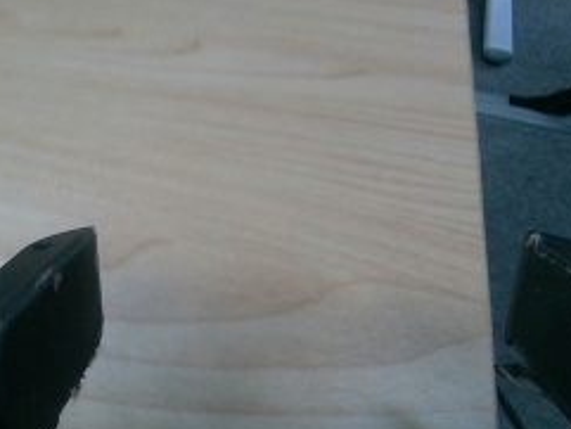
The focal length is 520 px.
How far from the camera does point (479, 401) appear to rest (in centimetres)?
12.0

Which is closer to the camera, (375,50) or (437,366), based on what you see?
(437,366)

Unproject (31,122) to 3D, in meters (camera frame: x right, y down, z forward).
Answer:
(-0.083, -0.030, 0.165)

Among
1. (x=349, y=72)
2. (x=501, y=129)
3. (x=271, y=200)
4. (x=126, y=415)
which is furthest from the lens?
(x=501, y=129)

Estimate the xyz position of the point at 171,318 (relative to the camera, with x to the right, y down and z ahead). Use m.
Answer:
(-0.028, 0.026, 0.125)

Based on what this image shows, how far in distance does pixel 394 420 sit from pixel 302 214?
2.42 inches

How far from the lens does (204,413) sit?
0.364 ft

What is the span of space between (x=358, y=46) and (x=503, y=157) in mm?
894

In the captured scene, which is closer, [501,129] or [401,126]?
[401,126]

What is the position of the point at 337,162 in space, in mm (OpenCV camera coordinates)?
(16, -16, 166)

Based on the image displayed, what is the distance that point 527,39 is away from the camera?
1.213 m

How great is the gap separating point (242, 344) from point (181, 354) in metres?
0.015

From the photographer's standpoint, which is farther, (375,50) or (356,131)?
(375,50)

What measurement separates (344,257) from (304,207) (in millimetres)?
20

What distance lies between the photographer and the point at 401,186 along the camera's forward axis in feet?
0.531

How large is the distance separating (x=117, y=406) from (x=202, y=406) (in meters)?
0.019

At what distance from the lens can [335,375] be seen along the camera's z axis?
0.120 metres

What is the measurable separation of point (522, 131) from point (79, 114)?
1056mm

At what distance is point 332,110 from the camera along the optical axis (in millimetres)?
183

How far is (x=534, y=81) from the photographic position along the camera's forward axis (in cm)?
111.2

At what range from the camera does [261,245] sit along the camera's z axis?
14.2 cm

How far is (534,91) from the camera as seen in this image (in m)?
1.093

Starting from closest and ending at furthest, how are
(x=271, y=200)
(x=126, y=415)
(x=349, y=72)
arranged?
(x=126, y=415) → (x=271, y=200) → (x=349, y=72)
